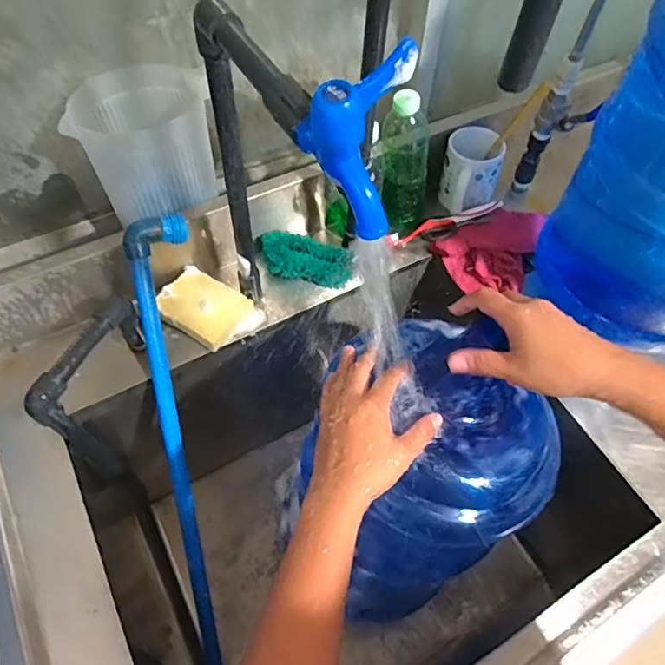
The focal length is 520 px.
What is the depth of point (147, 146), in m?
0.562
